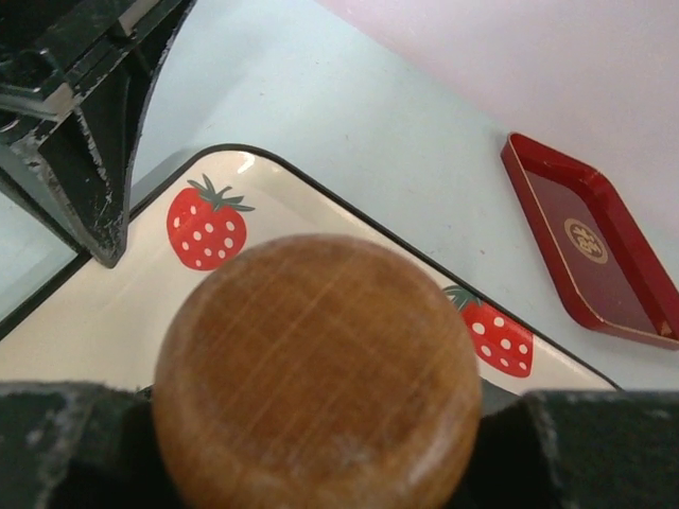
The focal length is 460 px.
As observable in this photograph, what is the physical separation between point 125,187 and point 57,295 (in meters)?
0.056

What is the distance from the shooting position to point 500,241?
0.394 metres

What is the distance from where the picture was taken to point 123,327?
20.0 cm

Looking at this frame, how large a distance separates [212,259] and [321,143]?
154mm

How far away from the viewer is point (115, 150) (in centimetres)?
18.4

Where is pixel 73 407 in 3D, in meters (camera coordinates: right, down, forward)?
(-0.025, 0.014, 0.042)

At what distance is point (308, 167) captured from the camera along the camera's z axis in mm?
331

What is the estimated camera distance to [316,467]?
58 mm

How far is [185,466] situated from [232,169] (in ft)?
0.811

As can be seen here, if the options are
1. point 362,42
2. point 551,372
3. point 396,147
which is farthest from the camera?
point 362,42

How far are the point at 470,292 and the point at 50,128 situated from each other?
10.44 inches

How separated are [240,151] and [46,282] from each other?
138 millimetres

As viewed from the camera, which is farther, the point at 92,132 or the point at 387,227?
the point at 387,227

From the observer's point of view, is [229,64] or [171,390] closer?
[171,390]

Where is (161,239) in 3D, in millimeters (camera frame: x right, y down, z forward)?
(-93, -8, 236)

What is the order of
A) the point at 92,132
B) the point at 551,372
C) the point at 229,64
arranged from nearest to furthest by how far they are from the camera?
1. the point at 92,132
2. the point at 551,372
3. the point at 229,64

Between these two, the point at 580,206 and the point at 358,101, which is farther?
the point at 580,206

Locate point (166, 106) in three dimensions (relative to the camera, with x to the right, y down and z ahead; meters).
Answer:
(-0.115, -0.098, 0.300)

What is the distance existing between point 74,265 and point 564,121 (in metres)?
0.533

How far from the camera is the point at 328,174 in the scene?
338mm

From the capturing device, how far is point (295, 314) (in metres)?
0.070

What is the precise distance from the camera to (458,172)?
0.431m

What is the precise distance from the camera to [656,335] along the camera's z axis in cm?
38.7
